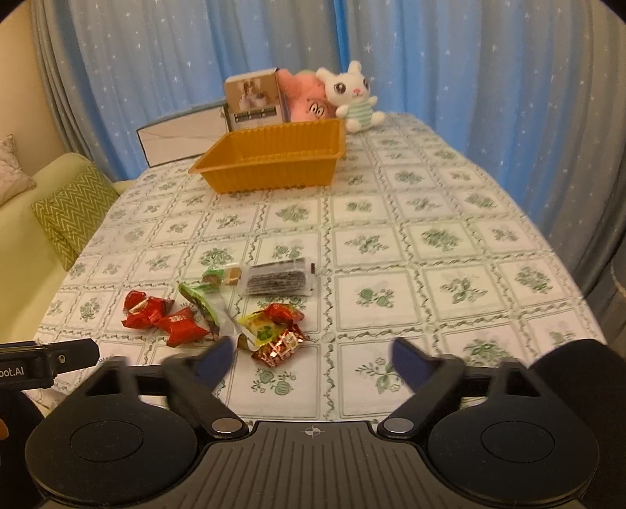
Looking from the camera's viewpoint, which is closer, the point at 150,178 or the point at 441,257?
the point at 441,257

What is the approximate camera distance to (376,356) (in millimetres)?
258

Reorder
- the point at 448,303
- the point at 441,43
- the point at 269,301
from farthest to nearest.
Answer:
the point at 441,43, the point at 269,301, the point at 448,303

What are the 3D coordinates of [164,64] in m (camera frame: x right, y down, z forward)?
(-0.592, -0.825, 0.839)

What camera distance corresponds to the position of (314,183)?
0.49 meters

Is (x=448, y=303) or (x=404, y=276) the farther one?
(x=404, y=276)

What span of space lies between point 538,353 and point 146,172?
0.94m

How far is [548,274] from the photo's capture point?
0.933 feet

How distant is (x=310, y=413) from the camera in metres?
0.23

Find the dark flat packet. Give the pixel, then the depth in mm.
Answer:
[279, 277], 321 mm

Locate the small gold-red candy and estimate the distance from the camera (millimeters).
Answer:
[284, 347], 263 millimeters

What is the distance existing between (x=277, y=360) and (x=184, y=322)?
0.11 metres

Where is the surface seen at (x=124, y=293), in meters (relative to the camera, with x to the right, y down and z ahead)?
(-0.276, 0.034, 0.365)

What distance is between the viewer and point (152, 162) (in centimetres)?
71.9

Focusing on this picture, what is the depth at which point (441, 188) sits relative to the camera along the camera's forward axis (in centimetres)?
45.1

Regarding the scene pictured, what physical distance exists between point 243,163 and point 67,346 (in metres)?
0.39

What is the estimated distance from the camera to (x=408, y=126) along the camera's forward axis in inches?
27.34

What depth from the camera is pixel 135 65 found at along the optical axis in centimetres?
85.7

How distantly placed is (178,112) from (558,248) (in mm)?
1540
